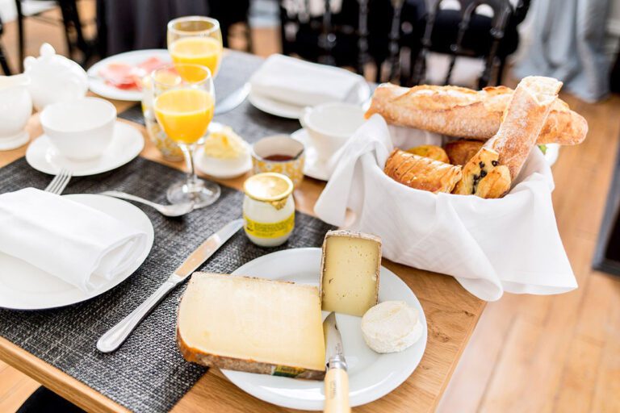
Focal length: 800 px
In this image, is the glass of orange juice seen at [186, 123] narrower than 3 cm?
nope
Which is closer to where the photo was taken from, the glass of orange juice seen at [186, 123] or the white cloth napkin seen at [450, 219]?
the white cloth napkin
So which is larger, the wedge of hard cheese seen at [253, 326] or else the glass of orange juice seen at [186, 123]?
the glass of orange juice
